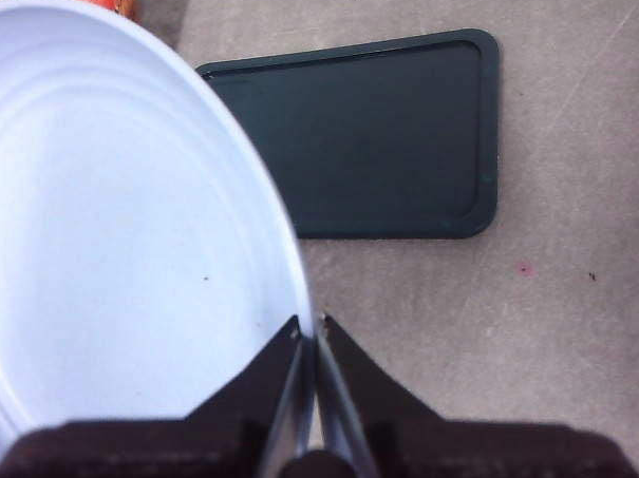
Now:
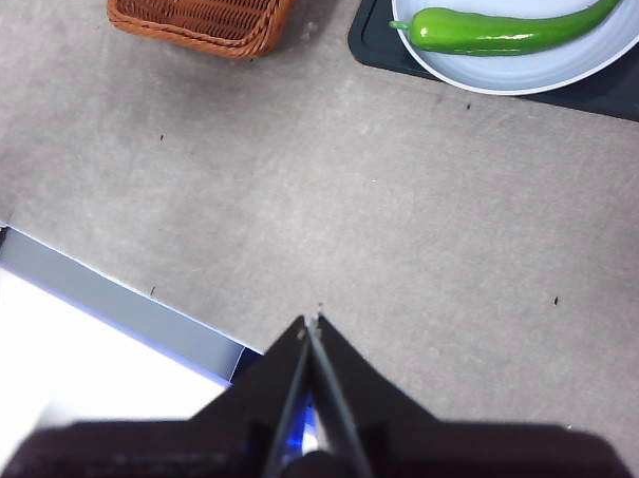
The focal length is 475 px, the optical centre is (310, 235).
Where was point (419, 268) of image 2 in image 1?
hidden
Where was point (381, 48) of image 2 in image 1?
hidden
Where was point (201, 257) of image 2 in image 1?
out of view
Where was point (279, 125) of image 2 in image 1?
hidden
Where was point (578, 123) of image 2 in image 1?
[397, 254]
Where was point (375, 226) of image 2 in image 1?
hidden
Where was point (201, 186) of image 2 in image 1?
hidden
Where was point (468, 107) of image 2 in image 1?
hidden
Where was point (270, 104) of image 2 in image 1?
hidden
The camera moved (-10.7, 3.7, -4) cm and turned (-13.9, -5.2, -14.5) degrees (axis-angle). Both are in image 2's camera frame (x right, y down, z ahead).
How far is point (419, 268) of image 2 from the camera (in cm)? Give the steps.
Same point in image 1: hidden, so can't triangulate
Depth by eye ≈ 37.8 cm
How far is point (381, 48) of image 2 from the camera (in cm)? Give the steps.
Same point in image 1: hidden, so can't triangulate
Depth by eye ≈ 42.2 cm
